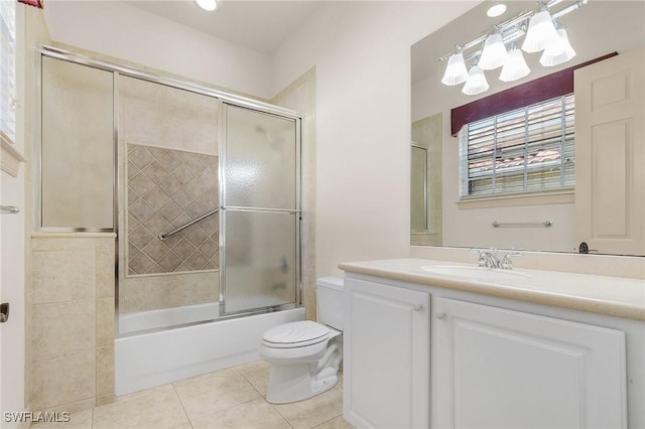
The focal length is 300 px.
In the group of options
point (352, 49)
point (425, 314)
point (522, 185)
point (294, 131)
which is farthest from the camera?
point (294, 131)

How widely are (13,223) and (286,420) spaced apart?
1579 mm

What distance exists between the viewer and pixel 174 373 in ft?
6.46

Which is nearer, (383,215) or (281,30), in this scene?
(383,215)

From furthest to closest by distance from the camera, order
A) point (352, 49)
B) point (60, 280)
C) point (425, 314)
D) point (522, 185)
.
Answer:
1. point (352, 49)
2. point (60, 280)
3. point (522, 185)
4. point (425, 314)

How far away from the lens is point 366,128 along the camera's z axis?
2.06 metres

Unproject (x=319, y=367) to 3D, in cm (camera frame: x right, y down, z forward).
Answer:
(-2, 99, 194)

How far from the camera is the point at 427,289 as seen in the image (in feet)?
3.60

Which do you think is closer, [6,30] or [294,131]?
[6,30]

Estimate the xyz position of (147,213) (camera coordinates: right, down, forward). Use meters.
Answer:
(-1.51, 0.00, 2.59)

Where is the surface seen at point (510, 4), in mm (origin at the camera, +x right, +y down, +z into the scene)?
(857, -958, 1366)

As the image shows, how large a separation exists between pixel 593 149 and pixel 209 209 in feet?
8.84

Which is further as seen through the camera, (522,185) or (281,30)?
(281,30)

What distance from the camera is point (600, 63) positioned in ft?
3.64

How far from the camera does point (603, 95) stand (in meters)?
1.10

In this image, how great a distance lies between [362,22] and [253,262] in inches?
76.9

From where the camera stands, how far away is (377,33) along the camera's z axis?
199 cm

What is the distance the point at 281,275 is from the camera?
8.43 feet

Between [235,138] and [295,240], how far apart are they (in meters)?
0.98

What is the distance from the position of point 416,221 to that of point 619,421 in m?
1.14

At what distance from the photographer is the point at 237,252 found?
2324 mm

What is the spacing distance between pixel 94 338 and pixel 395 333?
66.0 inches

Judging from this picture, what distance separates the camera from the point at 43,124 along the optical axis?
177cm
